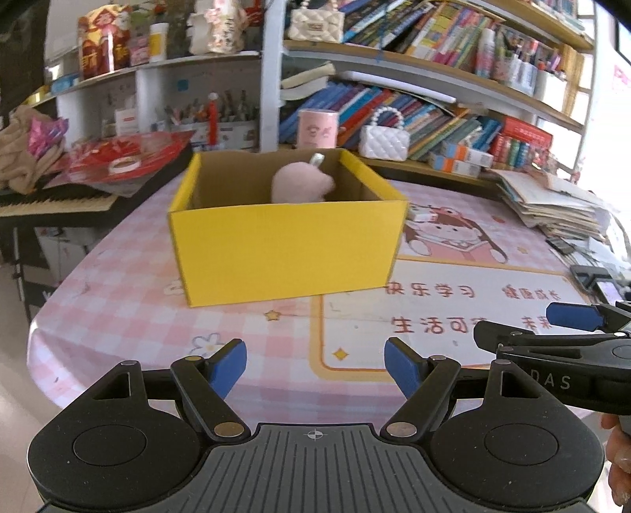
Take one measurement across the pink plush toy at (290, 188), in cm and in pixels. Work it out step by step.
Physical size ≈ 8.5 cm
Edges: (271, 196), (326, 174)
Size in the image = √((326 - 271)² + (196 - 174)²) = 59 px
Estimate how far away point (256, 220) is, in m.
0.26
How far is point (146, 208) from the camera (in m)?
0.49
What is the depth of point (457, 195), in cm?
68.6
